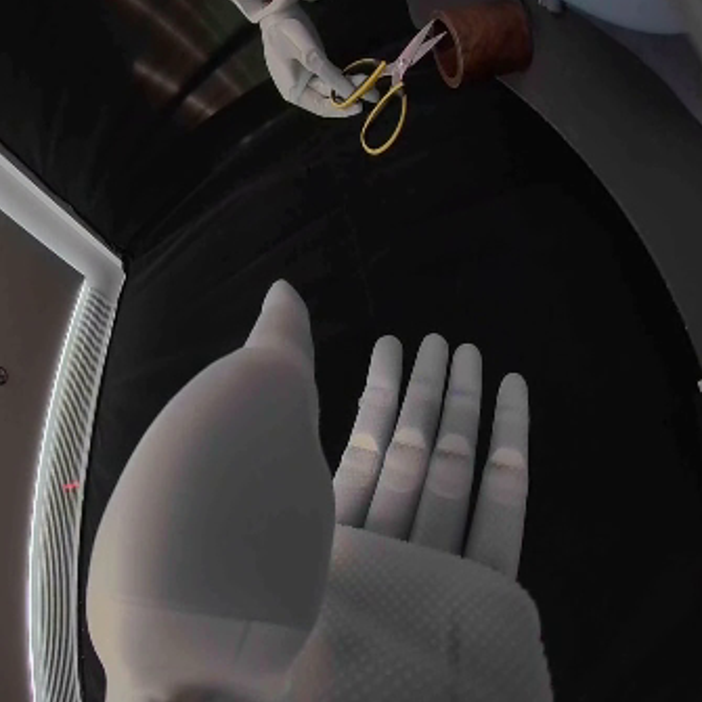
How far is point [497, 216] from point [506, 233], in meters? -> About 0.048 meters.
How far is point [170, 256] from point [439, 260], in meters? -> About 1.158 meters.
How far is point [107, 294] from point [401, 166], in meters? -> About 1.522 meters.
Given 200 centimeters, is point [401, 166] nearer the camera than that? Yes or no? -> Yes
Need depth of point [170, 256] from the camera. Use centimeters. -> Around 113.7 centimeters.
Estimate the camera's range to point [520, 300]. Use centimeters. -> Looks like 60.3 centimeters.
